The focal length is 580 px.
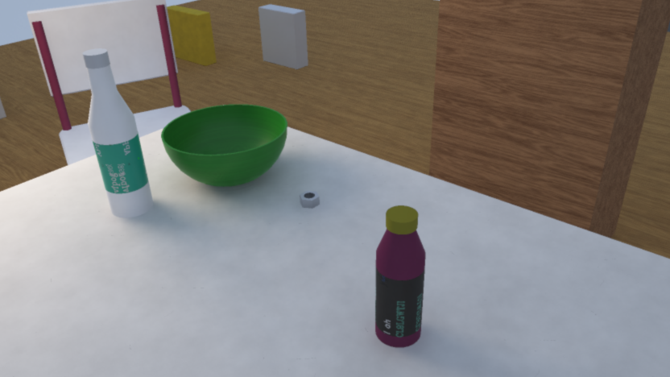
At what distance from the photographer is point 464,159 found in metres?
1.989

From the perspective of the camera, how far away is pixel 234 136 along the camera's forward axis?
3.211 ft

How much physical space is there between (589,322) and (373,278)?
239 mm

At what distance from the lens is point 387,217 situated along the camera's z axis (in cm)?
53.3

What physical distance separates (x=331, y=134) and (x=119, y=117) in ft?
7.287

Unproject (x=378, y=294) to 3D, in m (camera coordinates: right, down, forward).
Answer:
(0.043, 0.105, 0.574)

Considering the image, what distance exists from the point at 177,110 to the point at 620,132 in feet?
4.772

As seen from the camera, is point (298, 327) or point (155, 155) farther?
point (155, 155)

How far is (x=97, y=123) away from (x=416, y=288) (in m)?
0.472

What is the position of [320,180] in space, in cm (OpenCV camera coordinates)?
(-2.2, -1.2, 89.9)

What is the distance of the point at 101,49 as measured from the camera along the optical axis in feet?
2.433

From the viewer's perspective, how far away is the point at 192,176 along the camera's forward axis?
2.798 feet

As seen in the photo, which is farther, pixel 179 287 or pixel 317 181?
pixel 317 181

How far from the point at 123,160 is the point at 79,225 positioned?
0.118 meters

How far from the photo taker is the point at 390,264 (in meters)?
0.542

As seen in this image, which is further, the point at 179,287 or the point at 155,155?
the point at 155,155

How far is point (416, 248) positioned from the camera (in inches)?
21.32

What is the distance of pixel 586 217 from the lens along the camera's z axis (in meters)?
1.774

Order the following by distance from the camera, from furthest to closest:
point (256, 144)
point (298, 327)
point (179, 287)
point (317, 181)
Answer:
point (256, 144) → point (317, 181) → point (179, 287) → point (298, 327)

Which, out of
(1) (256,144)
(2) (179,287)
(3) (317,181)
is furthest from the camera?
(1) (256,144)

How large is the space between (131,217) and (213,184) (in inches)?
4.91

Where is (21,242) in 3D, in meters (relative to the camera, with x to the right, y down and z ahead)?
(-0.423, 0.072, 0.777)

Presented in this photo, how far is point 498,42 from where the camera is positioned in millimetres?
1737
